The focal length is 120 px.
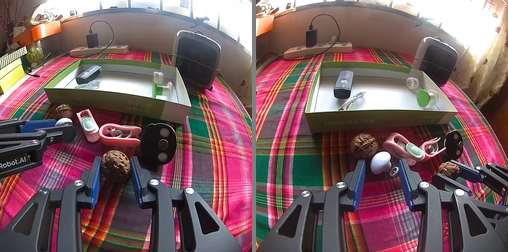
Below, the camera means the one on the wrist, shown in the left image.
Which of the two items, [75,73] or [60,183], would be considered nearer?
[60,183]

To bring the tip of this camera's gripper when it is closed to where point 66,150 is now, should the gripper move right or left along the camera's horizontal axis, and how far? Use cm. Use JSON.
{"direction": "left", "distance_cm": 6.3}

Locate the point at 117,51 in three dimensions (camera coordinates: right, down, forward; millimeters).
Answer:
(-29, -292, 403)

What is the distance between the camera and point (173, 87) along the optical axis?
0.770 feet

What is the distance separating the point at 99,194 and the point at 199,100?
24.5 cm

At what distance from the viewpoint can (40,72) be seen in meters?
0.325

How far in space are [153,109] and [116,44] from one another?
48.4cm

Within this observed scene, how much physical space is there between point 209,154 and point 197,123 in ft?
0.184

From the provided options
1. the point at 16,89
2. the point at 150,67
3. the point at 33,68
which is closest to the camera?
the point at 150,67

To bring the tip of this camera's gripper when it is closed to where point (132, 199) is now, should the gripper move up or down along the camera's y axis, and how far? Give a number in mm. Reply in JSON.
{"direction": "down", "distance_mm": 31}

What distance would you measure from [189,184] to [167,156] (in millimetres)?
45

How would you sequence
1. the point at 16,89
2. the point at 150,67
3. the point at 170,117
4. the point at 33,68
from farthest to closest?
the point at 33,68
the point at 16,89
the point at 150,67
the point at 170,117

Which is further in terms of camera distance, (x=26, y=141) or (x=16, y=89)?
(x=16, y=89)

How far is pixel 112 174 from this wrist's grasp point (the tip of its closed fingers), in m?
0.028

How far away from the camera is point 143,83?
23.9 cm

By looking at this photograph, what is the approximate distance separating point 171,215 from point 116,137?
95 mm

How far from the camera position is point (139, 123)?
0.166 metres

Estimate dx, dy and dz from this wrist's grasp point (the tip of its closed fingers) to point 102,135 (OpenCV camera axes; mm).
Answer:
(-15, -30, 2)

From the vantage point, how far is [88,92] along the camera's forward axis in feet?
0.527

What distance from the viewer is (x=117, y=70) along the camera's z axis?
0.271 meters

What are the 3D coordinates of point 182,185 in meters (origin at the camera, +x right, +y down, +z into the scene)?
(0.064, 0.064, 0.110)

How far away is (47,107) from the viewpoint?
0.189 metres

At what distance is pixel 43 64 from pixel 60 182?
0.579 meters

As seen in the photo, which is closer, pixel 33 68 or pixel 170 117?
pixel 170 117

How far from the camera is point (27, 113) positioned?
181mm

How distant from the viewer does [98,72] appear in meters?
0.247

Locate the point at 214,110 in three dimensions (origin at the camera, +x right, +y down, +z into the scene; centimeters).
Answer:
(18.6, -3.3, 19.8)
